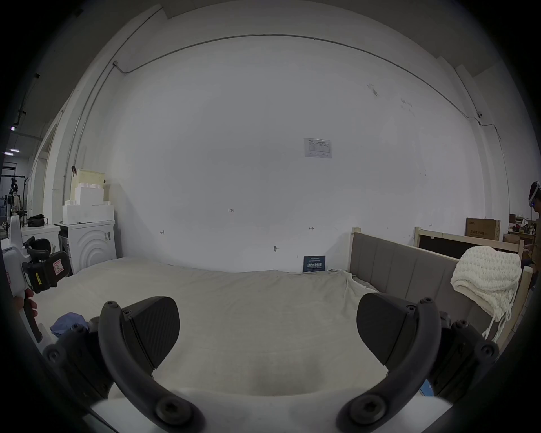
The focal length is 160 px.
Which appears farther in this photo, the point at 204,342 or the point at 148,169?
the point at 148,169

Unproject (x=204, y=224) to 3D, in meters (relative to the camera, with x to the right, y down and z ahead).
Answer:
(-0.524, 0.062, 1.188)

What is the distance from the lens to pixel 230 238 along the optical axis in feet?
3.908

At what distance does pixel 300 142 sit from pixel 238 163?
0.511 meters

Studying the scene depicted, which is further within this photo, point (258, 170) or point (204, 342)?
point (258, 170)

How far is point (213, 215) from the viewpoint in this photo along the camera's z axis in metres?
1.187

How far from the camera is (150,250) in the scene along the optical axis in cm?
119.3

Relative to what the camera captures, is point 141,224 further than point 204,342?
Yes

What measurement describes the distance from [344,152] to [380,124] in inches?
23.16

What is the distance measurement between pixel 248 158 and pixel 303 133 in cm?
48.7

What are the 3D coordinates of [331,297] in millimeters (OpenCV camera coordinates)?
(318, 421, 733)

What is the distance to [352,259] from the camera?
104.6 cm

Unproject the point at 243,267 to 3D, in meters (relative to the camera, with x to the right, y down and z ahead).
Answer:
(-0.216, 0.398, 1.196)

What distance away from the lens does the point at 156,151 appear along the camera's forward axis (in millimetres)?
1168

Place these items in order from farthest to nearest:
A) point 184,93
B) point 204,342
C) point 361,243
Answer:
point 184,93, point 361,243, point 204,342

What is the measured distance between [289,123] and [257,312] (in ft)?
4.340

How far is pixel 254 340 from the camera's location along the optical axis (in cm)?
45.5

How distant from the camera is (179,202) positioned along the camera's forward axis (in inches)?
46.59

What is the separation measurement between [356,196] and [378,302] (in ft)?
4.276

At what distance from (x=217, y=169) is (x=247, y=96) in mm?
726

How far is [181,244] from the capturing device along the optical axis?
1.191m

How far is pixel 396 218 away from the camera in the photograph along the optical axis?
46.57 inches

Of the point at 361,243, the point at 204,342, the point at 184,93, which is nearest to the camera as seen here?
the point at 204,342
